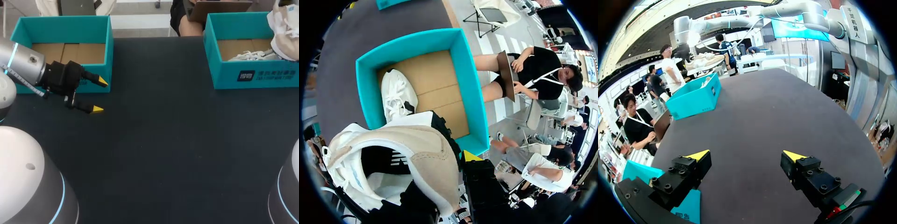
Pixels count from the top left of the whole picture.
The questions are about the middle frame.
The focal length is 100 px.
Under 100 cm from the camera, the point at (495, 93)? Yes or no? yes
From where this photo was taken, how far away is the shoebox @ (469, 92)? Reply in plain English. The shoebox @ (469, 92) lies at roughly 29.1 cm from the camera.
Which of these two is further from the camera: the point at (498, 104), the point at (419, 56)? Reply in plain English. Of the pair the point at (498, 104) and the point at (419, 56), the one farther out is the point at (498, 104).
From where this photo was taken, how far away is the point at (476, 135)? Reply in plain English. Looking through the camera, the point at (476, 135) is about 34.8 cm away.
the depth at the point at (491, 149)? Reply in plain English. In camera coordinates, the point at (491, 149) has a depth of 155.0 cm.
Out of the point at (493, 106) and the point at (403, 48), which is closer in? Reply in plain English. In the comparison between the point at (493, 106) and the point at (403, 48), the closer to the camera is the point at (403, 48).
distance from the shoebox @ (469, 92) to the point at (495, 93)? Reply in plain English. The actual distance between the shoebox @ (469, 92) and the point at (495, 93) is close to 44.7 cm.
